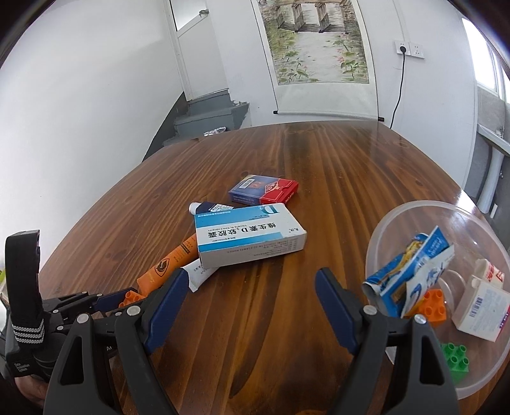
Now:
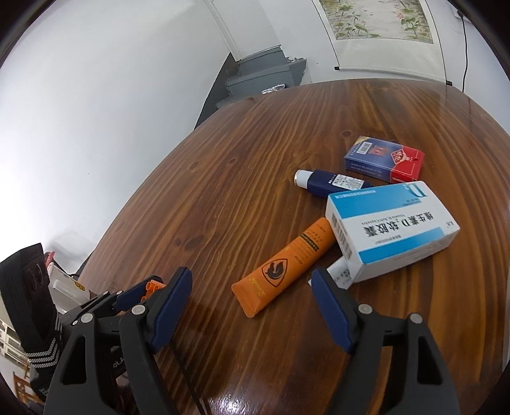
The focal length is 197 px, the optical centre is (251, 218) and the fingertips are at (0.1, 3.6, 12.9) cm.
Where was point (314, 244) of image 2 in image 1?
[187, 249]
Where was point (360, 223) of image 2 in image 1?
[207, 230]
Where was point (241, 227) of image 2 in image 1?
[151, 242]
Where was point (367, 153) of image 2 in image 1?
[247, 187]
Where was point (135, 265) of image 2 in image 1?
[76, 273]
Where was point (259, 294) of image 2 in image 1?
[151, 282]
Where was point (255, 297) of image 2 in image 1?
[149, 284]
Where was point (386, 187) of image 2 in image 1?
[241, 208]
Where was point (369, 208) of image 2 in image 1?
[220, 221]
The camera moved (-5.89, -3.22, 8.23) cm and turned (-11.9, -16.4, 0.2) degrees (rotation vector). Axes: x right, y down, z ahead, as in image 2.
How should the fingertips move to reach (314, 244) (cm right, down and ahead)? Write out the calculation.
Same point in image 1: (187, 249)
Lens distortion: too large to triangulate
Depth ≈ 14.8 cm
Right of the camera ≈ 5.0 cm
Down from the camera ≈ 2.0 cm
Offset = (right, down, depth) - fingertips = (5.0, 2.0, 14.8) - (0.1, 3.6, 12.9) = (4.9, -1.6, 1.9) cm
If I closed now, would that point be between the fingertips? no
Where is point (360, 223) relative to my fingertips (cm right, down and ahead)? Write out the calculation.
Same point in image 1: (207, 230)
Lens distortion: too large to triangulate
Depth ≈ 11.4 cm
Right of the camera ≈ 7.1 cm
Down from the camera ≈ 0.3 cm
Offset = (right, down, depth) - fingertips = (7.1, 0.3, 11.4) - (0.1, 3.6, 12.9) = (7.0, -3.3, -1.5) cm
If I closed now, would that point be between the fingertips? no
